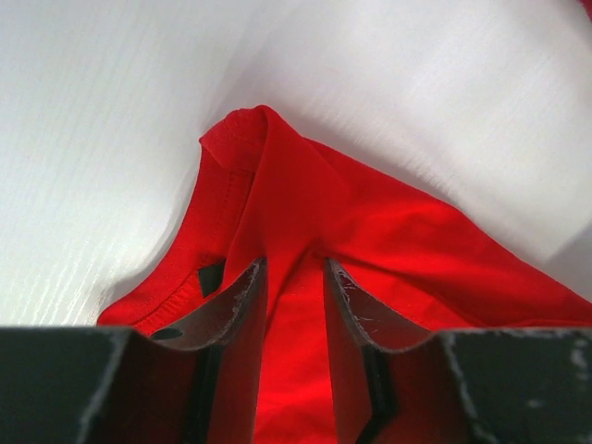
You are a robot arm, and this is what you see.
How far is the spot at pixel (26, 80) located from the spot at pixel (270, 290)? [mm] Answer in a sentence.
In the real scene, the spot at pixel (26, 80) and the spot at pixel (270, 290) are separated by 130 millimeters, point to point.
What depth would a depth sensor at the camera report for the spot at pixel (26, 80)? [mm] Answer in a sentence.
From the viewpoint of this photo, the spot at pixel (26, 80) is 143 millimeters away.
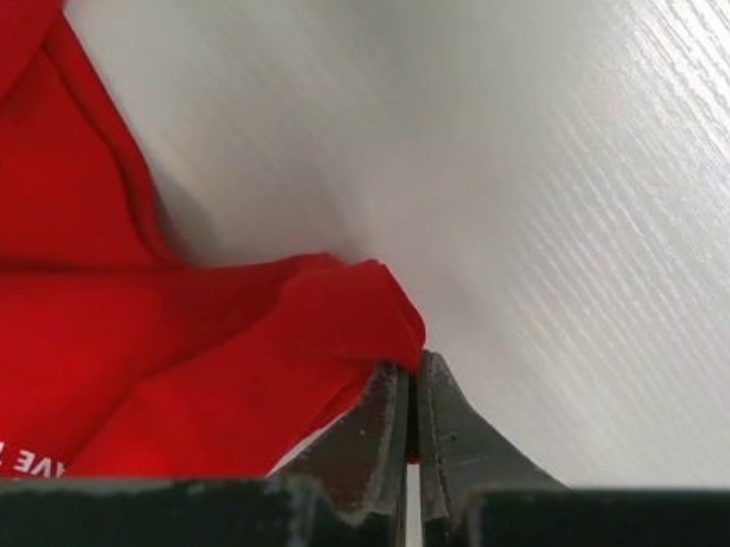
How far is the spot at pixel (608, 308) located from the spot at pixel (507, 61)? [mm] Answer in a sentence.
In the real scene, the spot at pixel (608, 308) and the spot at pixel (507, 61) are separated by 73 millimeters, point to point.
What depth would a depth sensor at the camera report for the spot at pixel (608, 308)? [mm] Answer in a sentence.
From the viewpoint of this photo, the spot at pixel (608, 308) is 181 millimeters away.
